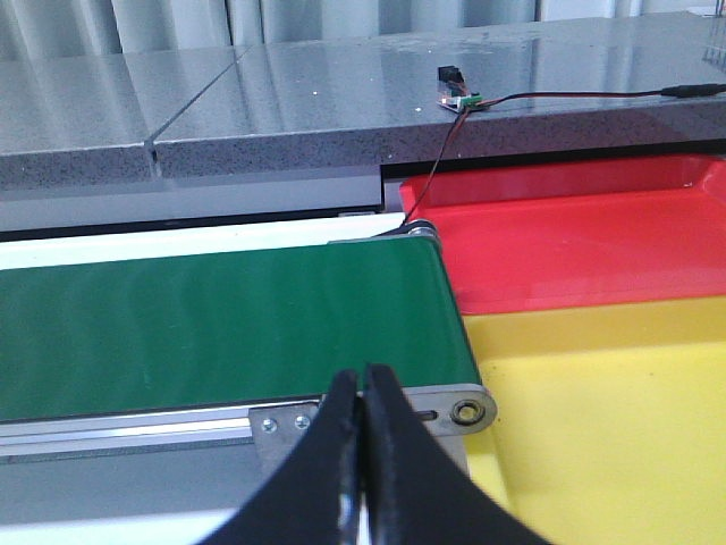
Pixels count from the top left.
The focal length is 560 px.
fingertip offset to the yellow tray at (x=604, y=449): 5 inches to the right, then 5 inches down, then 6 inches forward
